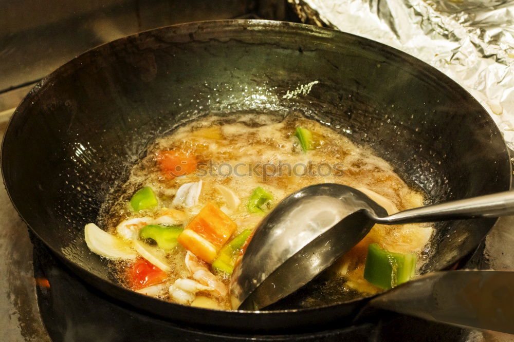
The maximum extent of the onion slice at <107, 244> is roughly four centimetres.
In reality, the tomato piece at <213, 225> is three centimetres wide.
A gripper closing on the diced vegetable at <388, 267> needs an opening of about three centimetres.
